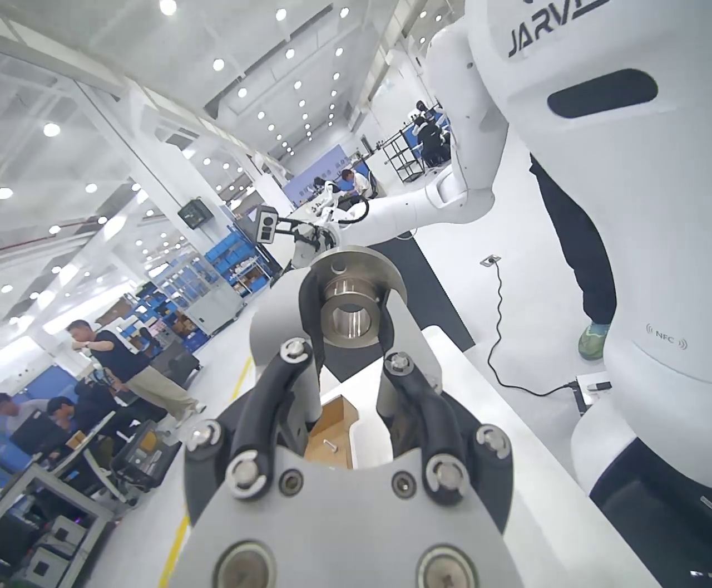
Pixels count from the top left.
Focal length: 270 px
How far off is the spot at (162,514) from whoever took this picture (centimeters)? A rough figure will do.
198 cm.
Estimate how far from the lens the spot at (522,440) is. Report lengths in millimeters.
393 mm.
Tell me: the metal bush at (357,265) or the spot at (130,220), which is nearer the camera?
The metal bush at (357,265).
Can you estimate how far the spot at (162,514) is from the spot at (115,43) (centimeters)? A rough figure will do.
480 cm.
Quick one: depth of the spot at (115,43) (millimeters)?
2640 mm.
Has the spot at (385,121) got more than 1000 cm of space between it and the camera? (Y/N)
N.
